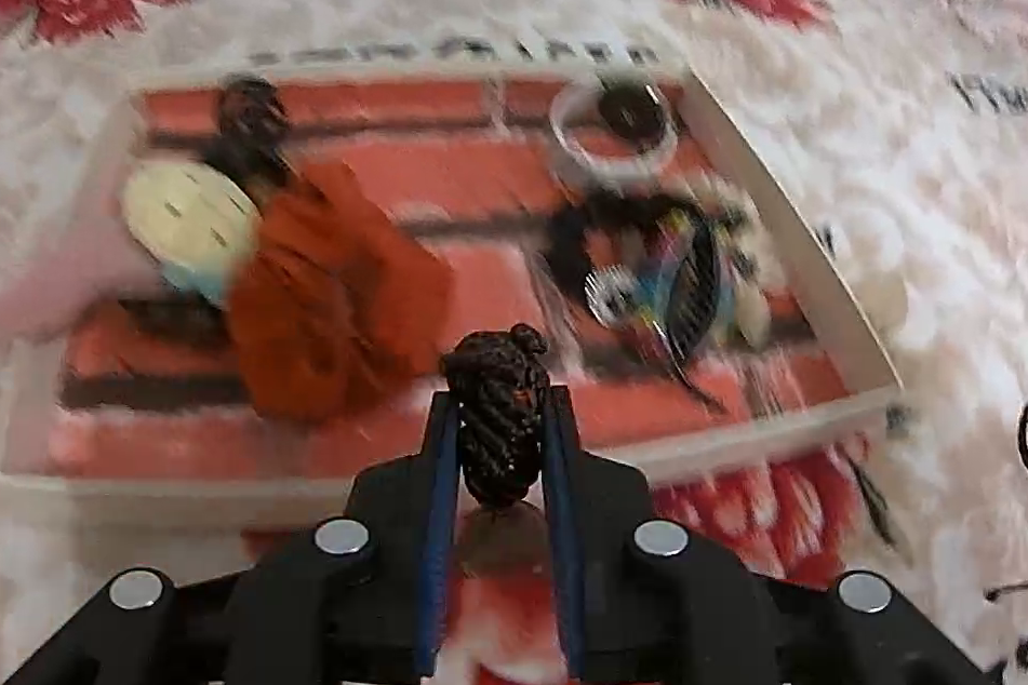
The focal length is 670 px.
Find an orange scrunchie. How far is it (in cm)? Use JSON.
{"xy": [338, 307], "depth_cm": 22.5}
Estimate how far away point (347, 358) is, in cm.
21.4
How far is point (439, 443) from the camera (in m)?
0.10
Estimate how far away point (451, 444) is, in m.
0.10
